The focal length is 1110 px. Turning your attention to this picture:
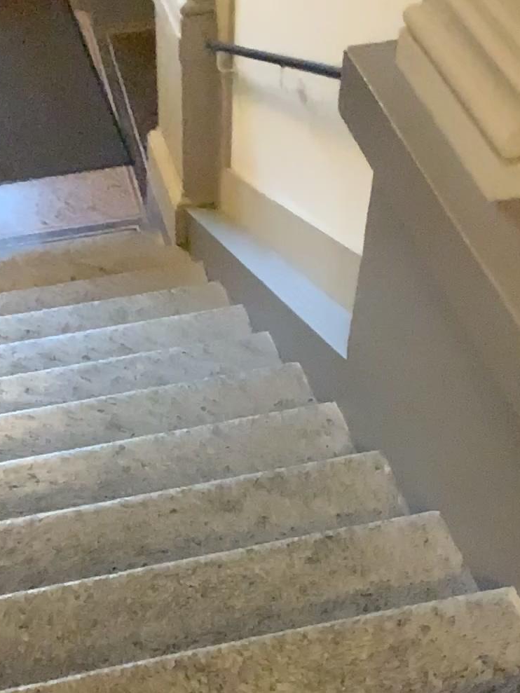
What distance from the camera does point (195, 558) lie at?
2.54 metres

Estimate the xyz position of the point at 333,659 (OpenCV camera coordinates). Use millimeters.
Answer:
(142, 604, 2125)

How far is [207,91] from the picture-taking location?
4653mm

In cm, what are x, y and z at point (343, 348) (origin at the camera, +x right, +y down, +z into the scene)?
(23, 1, 319)

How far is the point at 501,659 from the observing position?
211 cm

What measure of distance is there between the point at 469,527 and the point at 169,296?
7.96 feet

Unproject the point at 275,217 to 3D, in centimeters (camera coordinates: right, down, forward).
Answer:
(5, -45, 401)

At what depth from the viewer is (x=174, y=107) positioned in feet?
16.1

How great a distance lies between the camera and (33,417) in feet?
11.3

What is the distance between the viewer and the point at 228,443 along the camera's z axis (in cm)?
312

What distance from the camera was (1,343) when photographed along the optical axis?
13.7ft

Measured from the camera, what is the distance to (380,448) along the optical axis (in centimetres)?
295

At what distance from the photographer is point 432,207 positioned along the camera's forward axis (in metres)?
2.20

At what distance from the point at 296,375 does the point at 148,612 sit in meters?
1.38
